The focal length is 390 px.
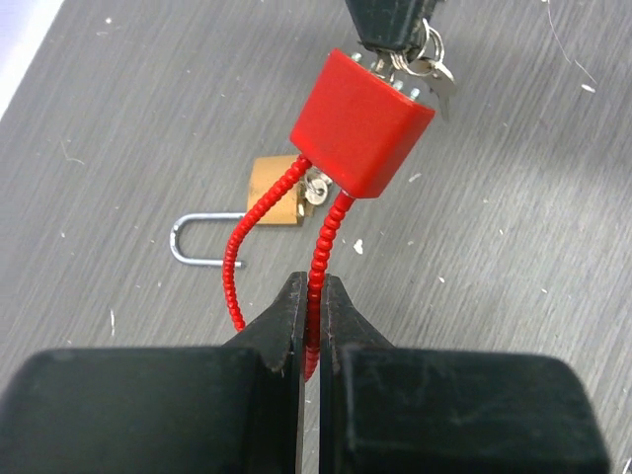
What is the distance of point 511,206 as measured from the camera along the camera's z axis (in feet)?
0.837

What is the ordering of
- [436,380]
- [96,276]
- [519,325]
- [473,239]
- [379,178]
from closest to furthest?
1. [436,380]
2. [379,178]
3. [519,325]
4. [473,239]
5. [96,276]

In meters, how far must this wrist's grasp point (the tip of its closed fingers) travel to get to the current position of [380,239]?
0.142

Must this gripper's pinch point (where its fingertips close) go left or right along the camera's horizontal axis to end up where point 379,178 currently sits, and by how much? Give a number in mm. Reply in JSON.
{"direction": "right", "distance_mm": 21}

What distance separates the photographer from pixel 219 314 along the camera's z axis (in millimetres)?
317

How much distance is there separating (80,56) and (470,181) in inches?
18.56

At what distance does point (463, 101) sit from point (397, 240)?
4.47 inches

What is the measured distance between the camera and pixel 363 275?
28.1 centimetres

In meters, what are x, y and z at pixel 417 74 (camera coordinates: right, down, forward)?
(0.028, -0.045, 0.105)

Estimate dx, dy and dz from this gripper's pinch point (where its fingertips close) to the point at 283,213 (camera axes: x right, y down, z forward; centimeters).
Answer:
(-2.2, -3.6, 14.8)

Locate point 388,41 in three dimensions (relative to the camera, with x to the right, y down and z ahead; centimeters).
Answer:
(1.9, -5.1, 9.9)

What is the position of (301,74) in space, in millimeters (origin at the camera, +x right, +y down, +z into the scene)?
(-13, -144, 339)

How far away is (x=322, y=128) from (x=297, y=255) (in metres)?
0.193

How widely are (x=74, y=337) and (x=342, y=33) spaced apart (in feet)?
1.229

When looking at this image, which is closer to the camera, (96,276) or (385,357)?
(385,357)

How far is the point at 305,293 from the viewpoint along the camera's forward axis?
12.1 centimetres

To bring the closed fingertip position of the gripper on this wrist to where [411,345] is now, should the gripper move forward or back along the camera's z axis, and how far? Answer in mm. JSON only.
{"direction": "forward", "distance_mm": 110}

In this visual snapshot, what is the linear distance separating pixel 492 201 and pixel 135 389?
267 mm

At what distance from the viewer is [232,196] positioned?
0.337 metres

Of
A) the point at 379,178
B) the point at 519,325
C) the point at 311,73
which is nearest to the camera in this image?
the point at 379,178

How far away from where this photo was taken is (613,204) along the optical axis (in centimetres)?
23.4

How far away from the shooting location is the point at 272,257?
31.1 centimetres

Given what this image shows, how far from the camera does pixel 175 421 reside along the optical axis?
31mm

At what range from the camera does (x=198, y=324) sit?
32.2 cm

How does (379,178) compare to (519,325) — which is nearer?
(379,178)

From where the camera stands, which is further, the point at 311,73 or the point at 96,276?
the point at 96,276

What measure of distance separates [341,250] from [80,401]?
0.263 m
